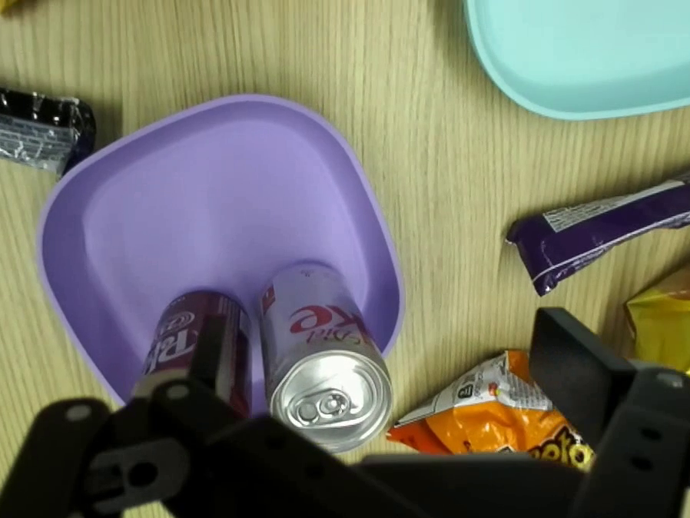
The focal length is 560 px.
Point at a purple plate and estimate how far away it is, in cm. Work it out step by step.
Position in the image: (224, 194)
Opposite edges: (40, 274), (380, 212)
Size in pixels = √((380 - 40)² + (274 - 212)²) = 346 px
True size ≈ 18.4 cm
Depth = focal length × true size / size in pixels = 560 × 18.4 / 346 = 29.8 cm
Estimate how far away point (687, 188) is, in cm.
30.2
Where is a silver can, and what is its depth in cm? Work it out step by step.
Position in the image: (326, 377)
Opposite edges: (266, 385), (369, 334)
Size in pixels = √((369 - 266)² + (385 - 334)²) = 115 px
True size ≈ 5.2 cm
Depth = focal length × true size / size in pixels = 560 × 5.2 / 115 = 25.3 cm
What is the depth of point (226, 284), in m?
0.339
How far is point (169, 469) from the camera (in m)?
0.106
